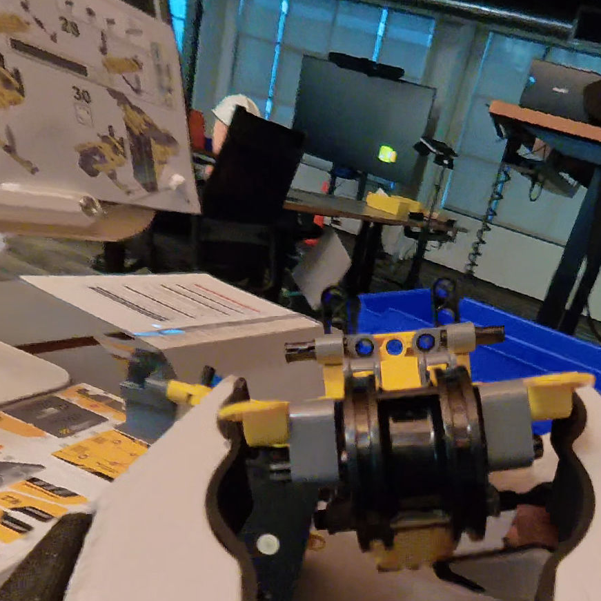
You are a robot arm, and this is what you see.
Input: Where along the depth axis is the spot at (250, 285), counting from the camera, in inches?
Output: ~101.2 in
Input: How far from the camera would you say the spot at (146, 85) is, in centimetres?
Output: ~46.0 cm
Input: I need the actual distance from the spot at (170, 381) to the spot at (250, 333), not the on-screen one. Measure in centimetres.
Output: ~47.0 cm
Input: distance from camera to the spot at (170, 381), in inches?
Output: ~8.6 in
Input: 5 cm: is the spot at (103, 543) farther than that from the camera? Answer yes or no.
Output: yes
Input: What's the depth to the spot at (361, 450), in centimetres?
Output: ~10.4 cm
